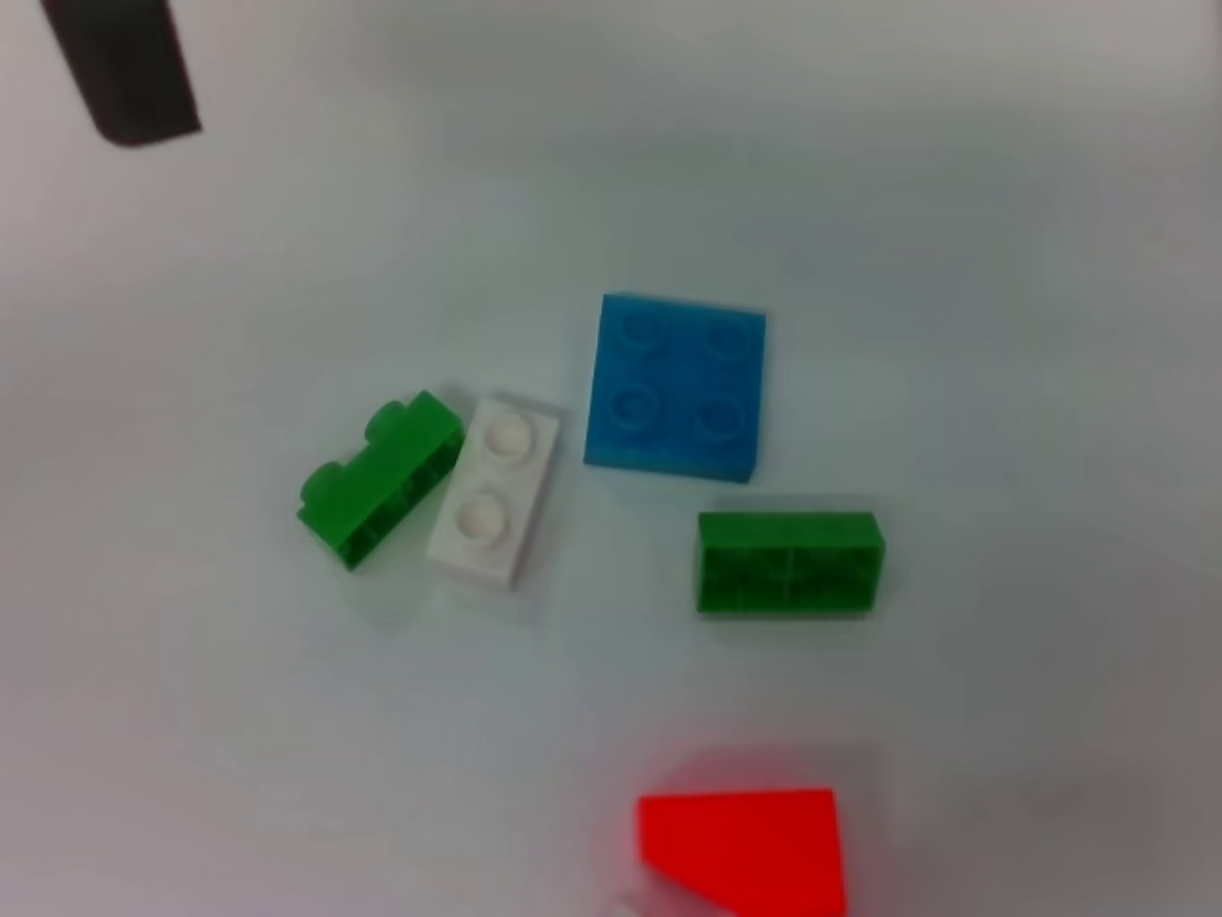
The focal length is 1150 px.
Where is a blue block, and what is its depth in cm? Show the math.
Pixel: (678, 383)
Edge pixels: (668, 473), (689, 304)
Span in pixels = √((689 - 668)² + (473 - 304)²) = 170 px
Physical span ≈ 3.3 cm
Depth = focal length × physical span / span in pixels = 1150 × 3.3 / 170 = 22.3 cm
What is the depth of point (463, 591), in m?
0.208
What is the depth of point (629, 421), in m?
0.210
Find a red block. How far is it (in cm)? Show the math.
Pixel: (745, 849)
Edge pixels: (638, 853), (842, 853)
Span in pixels = 842 - 638 = 204 px
Physical span ≈ 3.2 cm
Depth = focal length × physical span / span in pixels = 1150 × 3.2 / 204 = 18.0 cm
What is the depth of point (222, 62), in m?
0.244
